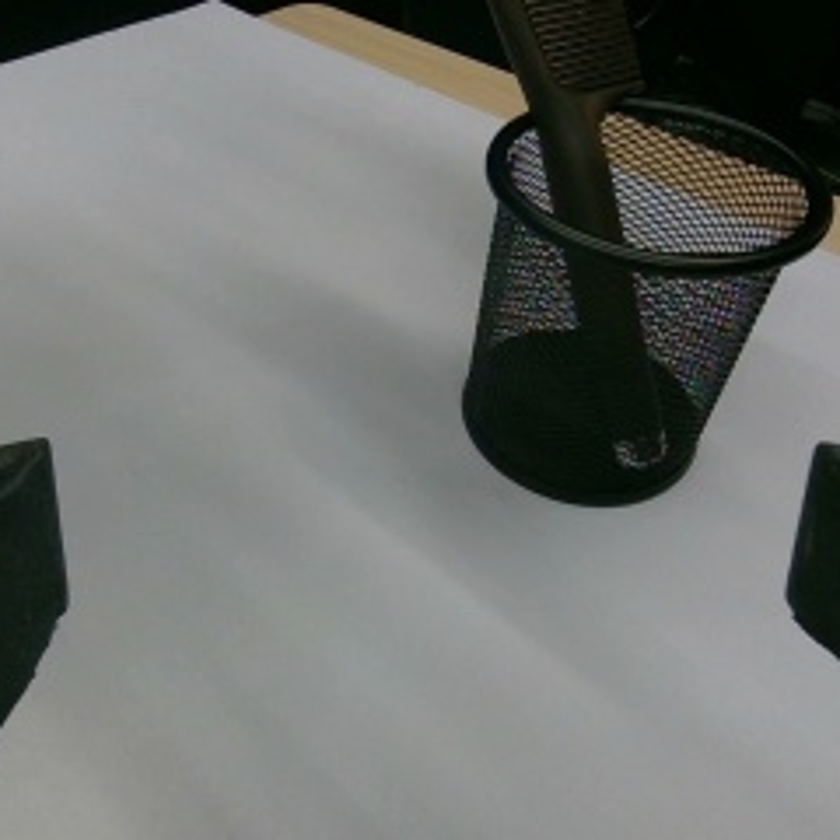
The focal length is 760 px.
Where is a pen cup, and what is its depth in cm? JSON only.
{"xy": [719, 194], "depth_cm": 22.8}
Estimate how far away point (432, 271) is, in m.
0.34
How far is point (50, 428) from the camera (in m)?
0.27
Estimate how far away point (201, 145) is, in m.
0.41
